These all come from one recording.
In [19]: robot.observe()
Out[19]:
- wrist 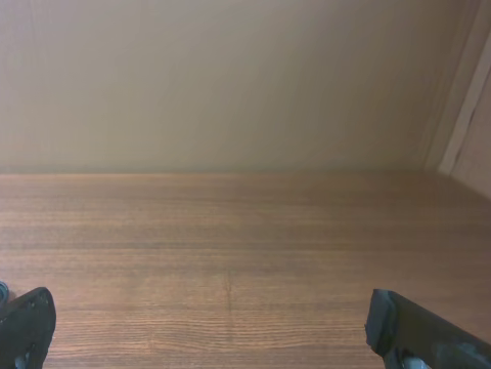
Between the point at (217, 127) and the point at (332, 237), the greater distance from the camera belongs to the point at (217, 127).
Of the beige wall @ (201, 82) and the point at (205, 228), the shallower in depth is the point at (205, 228).
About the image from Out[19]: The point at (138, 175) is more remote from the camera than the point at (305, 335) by 283 mm.
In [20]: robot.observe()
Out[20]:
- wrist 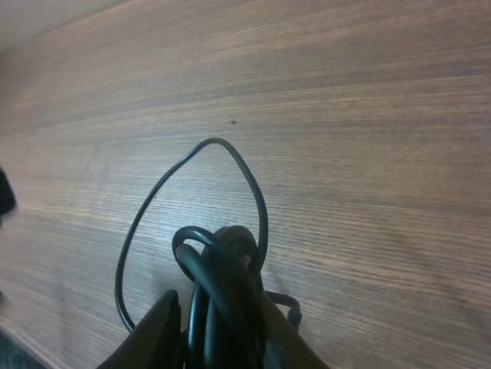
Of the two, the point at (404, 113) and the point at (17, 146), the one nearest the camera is the point at (404, 113).
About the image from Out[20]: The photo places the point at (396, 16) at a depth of 284 mm.
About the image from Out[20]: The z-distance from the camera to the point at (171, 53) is 413 mm.
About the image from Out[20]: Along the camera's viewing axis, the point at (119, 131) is 391 mm out.
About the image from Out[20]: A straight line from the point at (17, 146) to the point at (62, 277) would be 298 mm long.
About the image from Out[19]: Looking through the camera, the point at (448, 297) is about 374 mm away.
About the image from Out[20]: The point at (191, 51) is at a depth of 395 mm.
